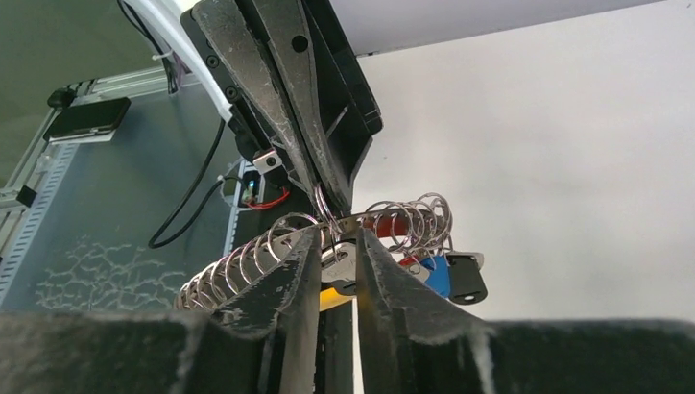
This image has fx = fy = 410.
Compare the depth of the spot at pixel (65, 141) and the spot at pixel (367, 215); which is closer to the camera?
The spot at pixel (367, 215)
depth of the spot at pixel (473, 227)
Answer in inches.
Around 19.2 in
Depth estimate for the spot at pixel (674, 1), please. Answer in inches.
Around 24.6 in
